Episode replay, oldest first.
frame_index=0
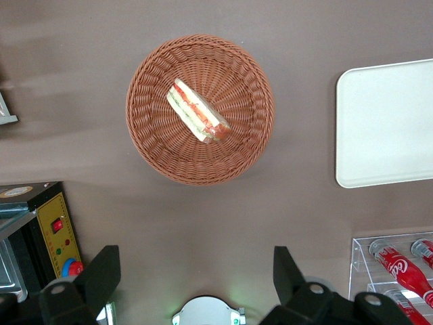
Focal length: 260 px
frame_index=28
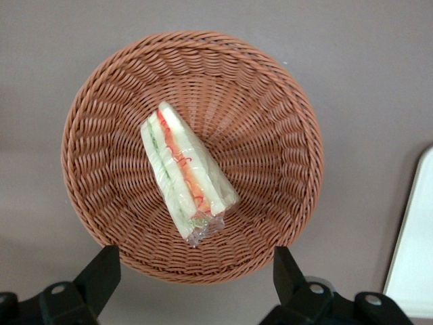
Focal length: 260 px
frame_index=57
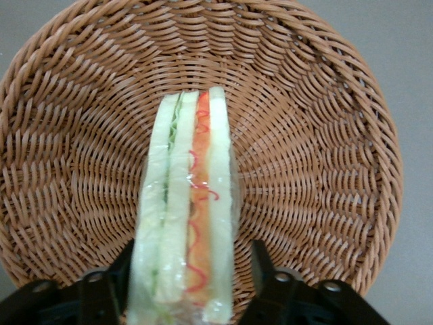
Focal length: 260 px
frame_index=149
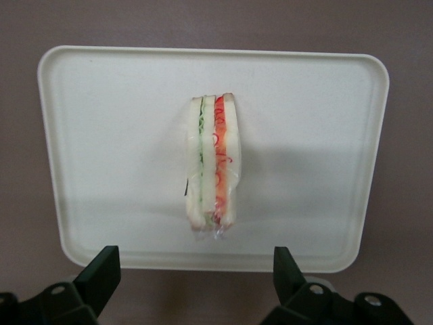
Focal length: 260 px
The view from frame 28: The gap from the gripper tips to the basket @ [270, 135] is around 20 cm.
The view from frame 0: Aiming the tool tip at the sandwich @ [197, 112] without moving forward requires 2 cm left and 10 cm up.
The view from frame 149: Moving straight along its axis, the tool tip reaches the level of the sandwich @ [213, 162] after 8 cm.
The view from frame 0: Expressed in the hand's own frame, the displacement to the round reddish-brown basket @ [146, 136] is 14 cm left, 5 cm up and 40 cm forward.
